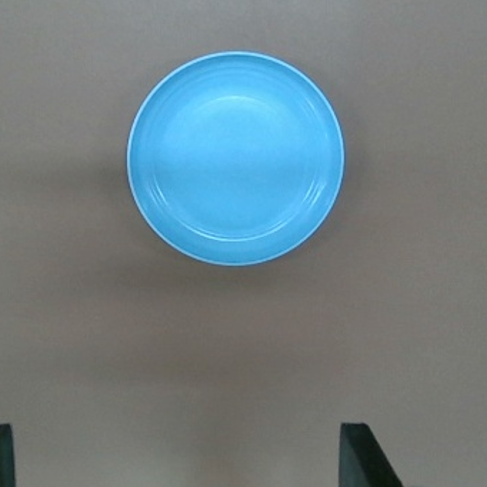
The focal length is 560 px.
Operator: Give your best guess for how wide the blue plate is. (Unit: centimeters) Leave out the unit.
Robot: 19.7
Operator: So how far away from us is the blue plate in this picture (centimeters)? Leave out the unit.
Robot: 52.0
